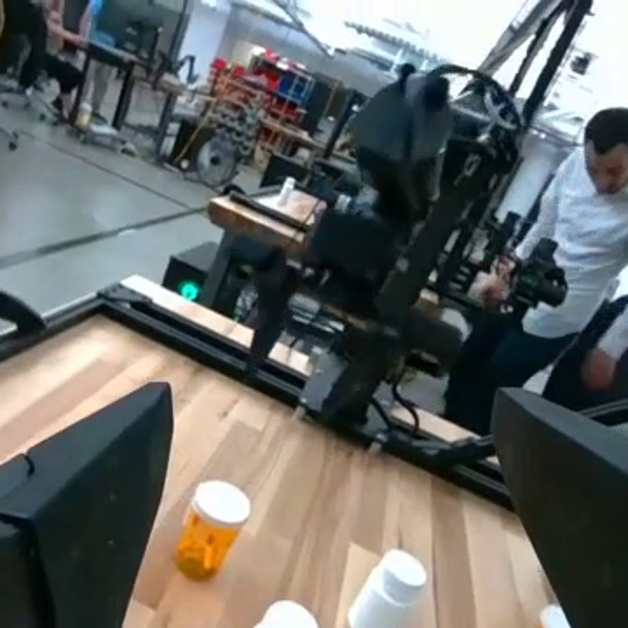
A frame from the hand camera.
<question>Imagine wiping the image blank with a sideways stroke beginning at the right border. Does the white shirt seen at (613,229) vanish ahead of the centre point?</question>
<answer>yes</answer>
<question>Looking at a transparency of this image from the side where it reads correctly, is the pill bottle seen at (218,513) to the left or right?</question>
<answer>left</answer>
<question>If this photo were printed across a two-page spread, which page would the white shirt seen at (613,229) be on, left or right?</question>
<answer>right</answer>
